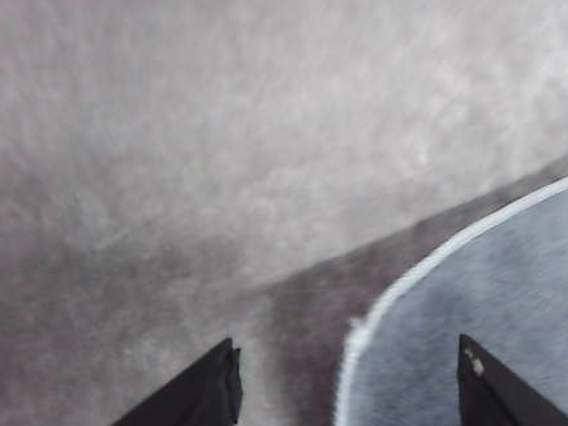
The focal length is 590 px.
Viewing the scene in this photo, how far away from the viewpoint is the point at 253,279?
170 mm

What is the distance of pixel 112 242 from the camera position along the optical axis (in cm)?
15.1

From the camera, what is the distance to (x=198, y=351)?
0.157m

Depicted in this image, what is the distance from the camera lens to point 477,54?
0.255 metres

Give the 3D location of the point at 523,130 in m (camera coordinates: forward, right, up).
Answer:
(0.264, 0.110, 0.038)

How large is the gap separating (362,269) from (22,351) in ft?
0.331

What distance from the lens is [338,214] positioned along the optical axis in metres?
0.192

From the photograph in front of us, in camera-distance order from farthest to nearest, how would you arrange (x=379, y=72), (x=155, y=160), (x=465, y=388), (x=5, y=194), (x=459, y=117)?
1. (x=459, y=117)
2. (x=379, y=72)
3. (x=155, y=160)
4. (x=5, y=194)
5. (x=465, y=388)

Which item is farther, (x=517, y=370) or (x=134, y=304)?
(x=517, y=370)

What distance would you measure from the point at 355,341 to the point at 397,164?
3.01 inches

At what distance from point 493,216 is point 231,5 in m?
0.125

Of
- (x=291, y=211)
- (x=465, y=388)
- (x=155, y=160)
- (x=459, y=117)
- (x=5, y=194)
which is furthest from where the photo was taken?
(x=459, y=117)

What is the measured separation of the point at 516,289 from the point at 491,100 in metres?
0.084

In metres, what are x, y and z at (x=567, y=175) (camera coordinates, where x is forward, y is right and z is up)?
(0.277, 0.138, 0.019)

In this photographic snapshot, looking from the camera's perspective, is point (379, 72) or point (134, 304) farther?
point (379, 72)

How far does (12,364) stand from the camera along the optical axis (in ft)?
0.438

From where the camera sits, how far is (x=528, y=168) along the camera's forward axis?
26.0 cm

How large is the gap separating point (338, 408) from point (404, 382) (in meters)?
0.041

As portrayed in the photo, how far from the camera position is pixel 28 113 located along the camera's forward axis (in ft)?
0.480

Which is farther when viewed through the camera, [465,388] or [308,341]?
[308,341]

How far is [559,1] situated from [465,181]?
14.8 cm

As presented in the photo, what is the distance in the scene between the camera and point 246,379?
6.40 inches

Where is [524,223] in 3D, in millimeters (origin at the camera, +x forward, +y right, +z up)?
(243, 102, -4)
